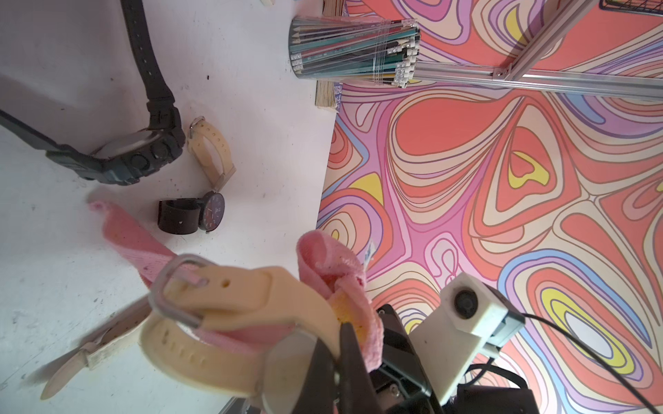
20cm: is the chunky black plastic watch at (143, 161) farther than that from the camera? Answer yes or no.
No
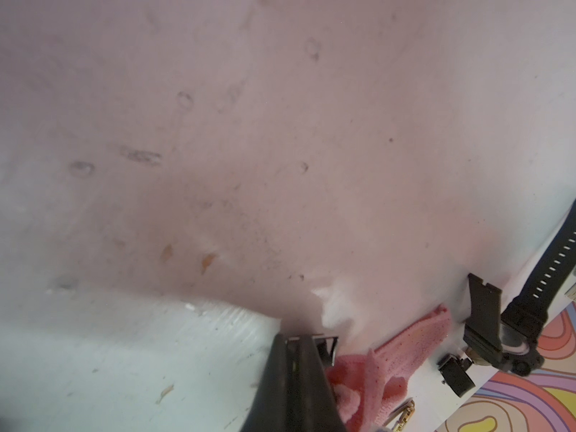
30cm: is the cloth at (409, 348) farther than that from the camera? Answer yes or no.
No
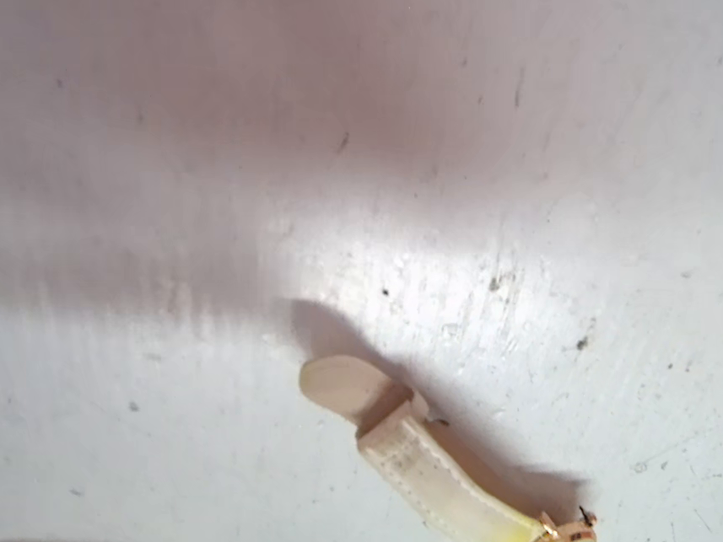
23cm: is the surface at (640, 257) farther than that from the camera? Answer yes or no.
No
